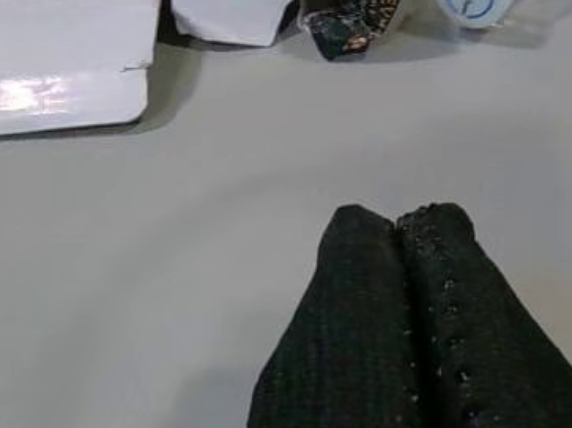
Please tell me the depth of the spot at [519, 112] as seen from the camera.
~20.2 centimetres
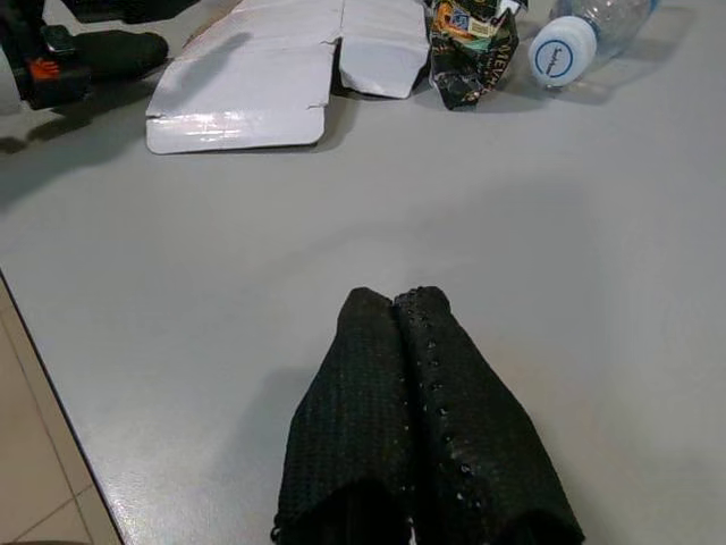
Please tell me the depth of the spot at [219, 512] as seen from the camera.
~11.3 centimetres
